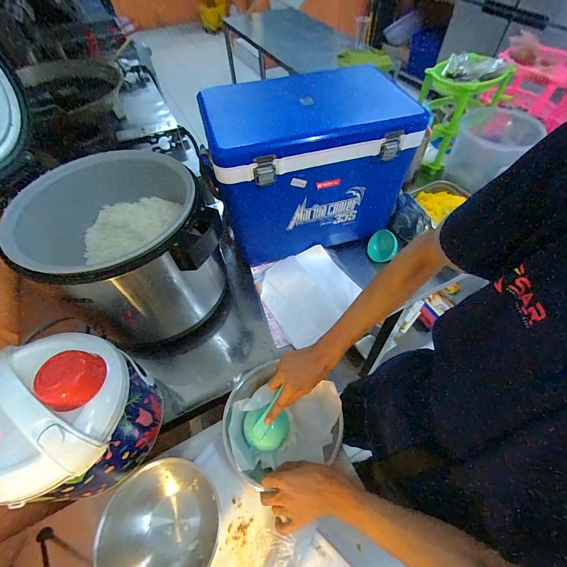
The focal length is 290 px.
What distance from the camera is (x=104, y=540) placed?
448 mm

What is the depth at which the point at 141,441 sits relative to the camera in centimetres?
56.2

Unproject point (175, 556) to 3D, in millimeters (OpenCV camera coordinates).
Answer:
(-186, 471, 501)

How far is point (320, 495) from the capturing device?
0.454 meters

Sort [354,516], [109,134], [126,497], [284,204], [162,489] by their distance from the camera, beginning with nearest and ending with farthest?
1. [354,516]
2. [126,497]
3. [162,489]
4. [284,204]
5. [109,134]

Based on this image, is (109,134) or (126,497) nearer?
(126,497)

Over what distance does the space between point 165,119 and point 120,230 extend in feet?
2.833

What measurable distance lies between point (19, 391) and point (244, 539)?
1.469 feet

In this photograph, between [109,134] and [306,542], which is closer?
[306,542]

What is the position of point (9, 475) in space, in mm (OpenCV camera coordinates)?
(-373, 261, 406)

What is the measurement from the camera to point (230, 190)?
661 mm

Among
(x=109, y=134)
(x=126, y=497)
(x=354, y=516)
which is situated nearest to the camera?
(x=354, y=516)

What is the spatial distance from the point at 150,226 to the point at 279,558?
78.3 centimetres

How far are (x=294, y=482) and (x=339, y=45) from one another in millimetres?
2387

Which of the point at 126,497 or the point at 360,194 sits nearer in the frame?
the point at 126,497

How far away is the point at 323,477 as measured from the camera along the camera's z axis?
0.465 meters

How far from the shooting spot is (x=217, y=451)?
0.613m

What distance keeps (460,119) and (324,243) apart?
0.680 m

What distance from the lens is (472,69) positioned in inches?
36.19

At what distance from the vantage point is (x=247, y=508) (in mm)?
544

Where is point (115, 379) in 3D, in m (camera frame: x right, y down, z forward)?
(-0.307, 0.176, 0.537)

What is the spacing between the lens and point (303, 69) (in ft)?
7.068

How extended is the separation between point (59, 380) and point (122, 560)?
0.302 m
